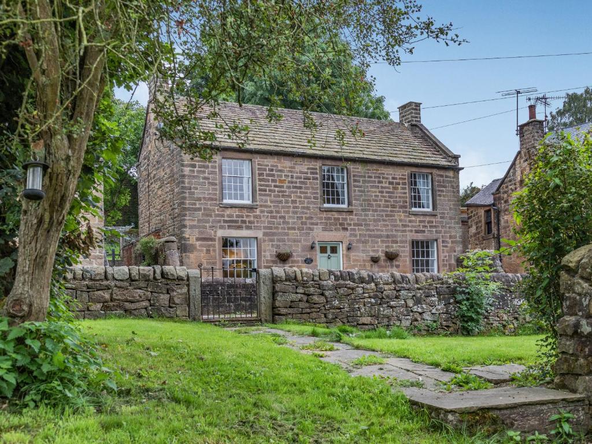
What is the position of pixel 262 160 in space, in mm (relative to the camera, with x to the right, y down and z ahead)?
(-1242, -2300, 19531)

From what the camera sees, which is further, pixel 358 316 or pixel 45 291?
pixel 358 316

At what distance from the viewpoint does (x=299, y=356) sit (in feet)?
23.4

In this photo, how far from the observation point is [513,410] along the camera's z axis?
15.6 ft

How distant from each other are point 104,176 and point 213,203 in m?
12.9

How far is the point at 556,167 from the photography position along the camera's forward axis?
583 cm

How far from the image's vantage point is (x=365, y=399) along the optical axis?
17.2 feet

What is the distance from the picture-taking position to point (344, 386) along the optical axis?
563cm

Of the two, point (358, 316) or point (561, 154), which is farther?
point (358, 316)

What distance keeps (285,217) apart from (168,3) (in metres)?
14.9

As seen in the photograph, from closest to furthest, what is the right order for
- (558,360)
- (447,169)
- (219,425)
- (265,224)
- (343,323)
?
(219,425)
(558,360)
(343,323)
(265,224)
(447,169)

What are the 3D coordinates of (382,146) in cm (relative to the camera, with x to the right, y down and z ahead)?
(371, -324, 2247)

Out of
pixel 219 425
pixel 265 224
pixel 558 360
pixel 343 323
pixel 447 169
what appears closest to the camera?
pixel 219 425

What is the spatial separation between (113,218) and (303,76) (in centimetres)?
3302

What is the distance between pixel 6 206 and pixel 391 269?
58.6ft

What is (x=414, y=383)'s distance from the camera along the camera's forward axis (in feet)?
19.2

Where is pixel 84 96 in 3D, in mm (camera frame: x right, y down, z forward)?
(-1893, -1121, 4684)

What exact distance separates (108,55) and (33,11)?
1.24 m

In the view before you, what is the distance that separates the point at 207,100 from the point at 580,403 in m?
4.92

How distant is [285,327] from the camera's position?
10.9 m

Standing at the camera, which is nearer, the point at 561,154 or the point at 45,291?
the point at 45,291

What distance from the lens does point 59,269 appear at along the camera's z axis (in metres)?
5.52

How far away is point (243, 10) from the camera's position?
16.6ft
